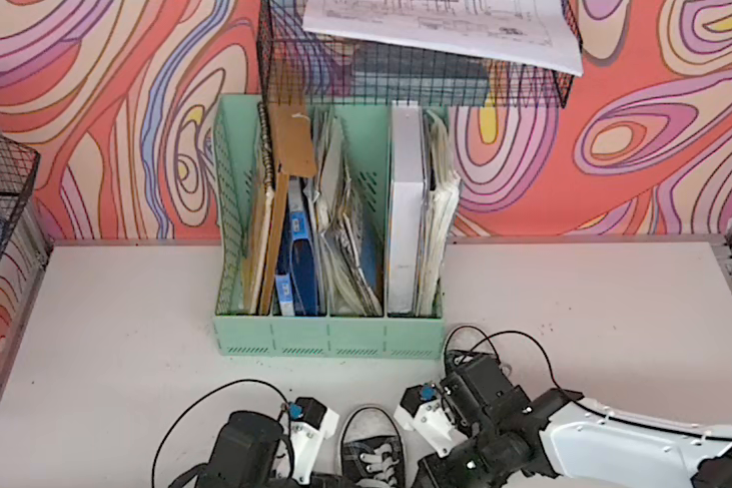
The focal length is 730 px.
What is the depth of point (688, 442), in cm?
55.5
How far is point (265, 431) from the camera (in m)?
0.716
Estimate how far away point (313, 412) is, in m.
0.811
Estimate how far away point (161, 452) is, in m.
0.742
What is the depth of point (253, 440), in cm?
68.8
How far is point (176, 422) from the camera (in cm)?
77.7
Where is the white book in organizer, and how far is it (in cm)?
(401, 299), 109.8 cm
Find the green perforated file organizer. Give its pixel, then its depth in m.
(236, 333), 1.040 m
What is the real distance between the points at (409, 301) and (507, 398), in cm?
36.7
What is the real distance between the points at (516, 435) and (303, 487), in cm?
23.5
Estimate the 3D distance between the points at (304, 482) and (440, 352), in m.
0.344
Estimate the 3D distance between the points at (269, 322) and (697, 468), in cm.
62.6
